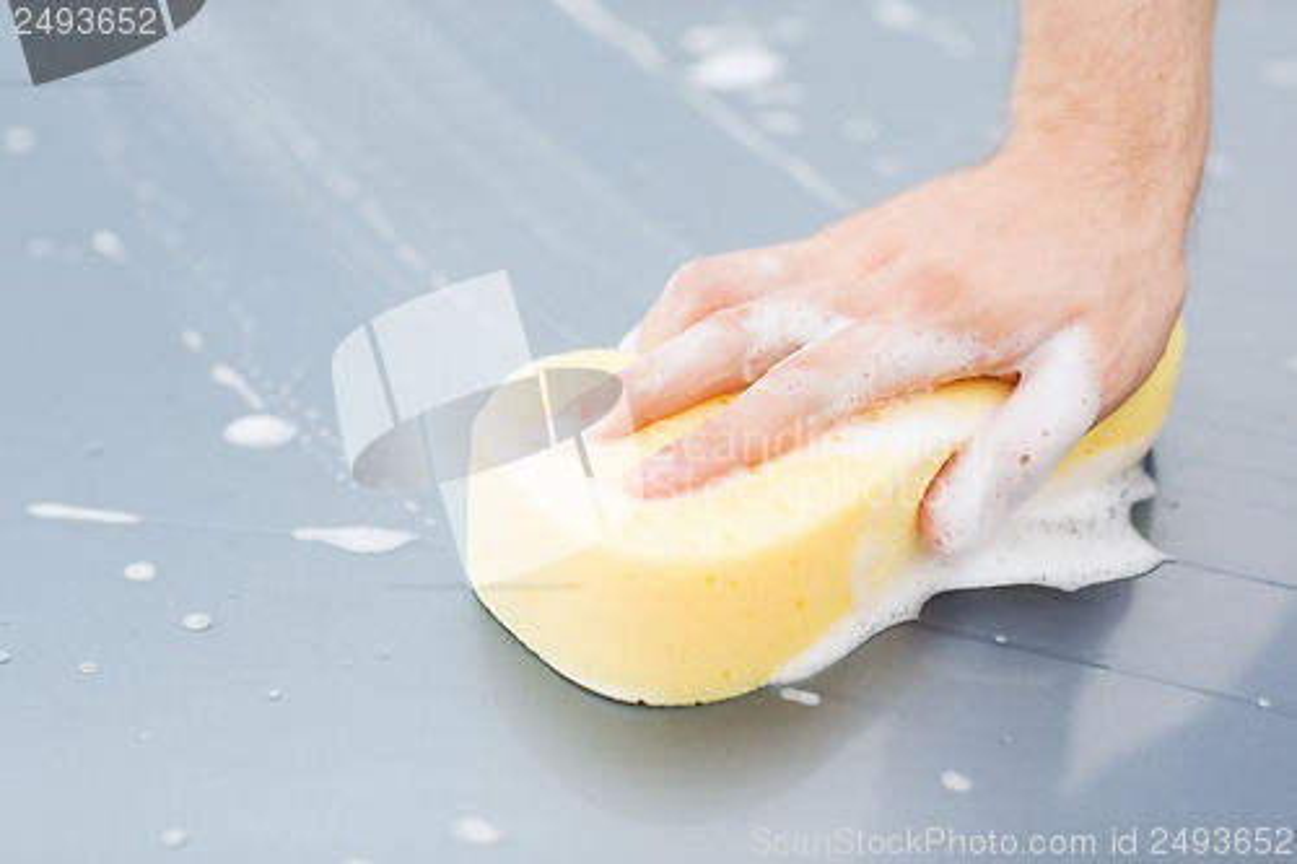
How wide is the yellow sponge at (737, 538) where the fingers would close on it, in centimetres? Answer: 9.3 centimetres
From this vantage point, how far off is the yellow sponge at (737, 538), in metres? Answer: 0.617 metres
